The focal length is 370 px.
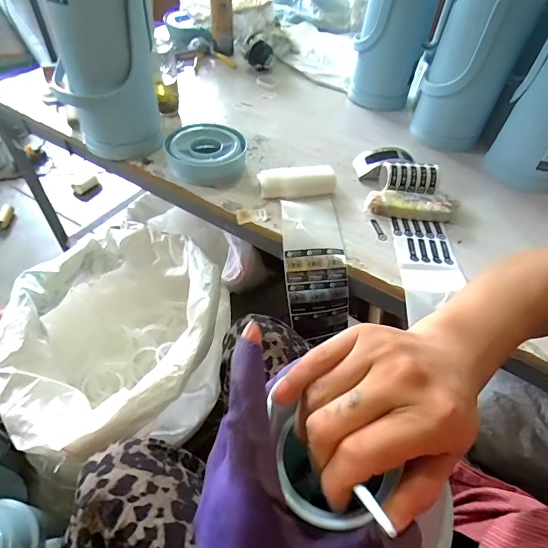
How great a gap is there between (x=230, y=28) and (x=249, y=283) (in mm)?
783

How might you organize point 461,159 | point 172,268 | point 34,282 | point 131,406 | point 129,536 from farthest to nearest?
point 461,159
point 172,268
point 34,282
point 131,406
point 129,536

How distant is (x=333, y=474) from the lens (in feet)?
0.584

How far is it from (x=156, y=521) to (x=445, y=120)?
0.919 m

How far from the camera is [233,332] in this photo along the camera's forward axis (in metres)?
0.549

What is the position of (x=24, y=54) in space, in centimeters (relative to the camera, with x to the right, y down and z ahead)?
(-143.7, -126.4, 212.1)

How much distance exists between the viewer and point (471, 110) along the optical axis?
0.828 meters

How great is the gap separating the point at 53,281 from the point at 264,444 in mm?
563

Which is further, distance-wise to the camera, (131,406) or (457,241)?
(457,241)

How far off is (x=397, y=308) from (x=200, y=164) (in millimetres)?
426

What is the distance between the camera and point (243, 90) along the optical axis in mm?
1033

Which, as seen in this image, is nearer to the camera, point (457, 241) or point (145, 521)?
point (145, 521)

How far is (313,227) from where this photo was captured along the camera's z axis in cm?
63.1

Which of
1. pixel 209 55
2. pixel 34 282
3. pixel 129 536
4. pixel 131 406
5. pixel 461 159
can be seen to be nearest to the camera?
pixel 129 536

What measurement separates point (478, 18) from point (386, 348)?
0.746 m

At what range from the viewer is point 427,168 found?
2.268ft

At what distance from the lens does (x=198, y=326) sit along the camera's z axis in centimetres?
57.4

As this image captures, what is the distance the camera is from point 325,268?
23.48 inches

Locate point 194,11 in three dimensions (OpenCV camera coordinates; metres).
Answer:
(-0.235, -0.774, 1.089)

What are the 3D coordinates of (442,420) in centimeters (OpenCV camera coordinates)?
(8.1, 7.0, 17.7)

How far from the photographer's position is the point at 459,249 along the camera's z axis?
0.626 meters

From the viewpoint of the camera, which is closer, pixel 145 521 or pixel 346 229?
pixel 145 521

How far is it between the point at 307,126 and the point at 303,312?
464 millimetres
